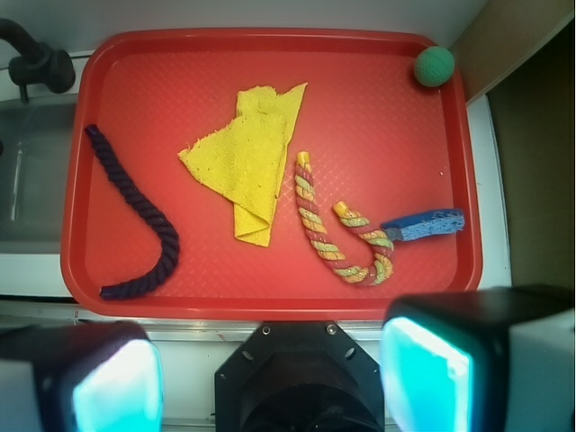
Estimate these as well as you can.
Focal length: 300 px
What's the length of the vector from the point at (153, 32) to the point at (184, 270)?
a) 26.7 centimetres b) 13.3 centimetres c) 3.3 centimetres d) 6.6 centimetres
a

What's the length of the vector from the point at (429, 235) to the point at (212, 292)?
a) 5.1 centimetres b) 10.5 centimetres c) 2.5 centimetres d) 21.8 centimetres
d

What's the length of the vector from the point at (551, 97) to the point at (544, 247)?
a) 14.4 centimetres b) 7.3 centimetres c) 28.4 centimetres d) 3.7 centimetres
a

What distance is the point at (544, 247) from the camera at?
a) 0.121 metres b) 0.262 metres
b

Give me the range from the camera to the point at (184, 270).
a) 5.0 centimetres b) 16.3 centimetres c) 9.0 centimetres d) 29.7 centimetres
d

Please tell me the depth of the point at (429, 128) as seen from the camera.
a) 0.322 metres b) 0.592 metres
a

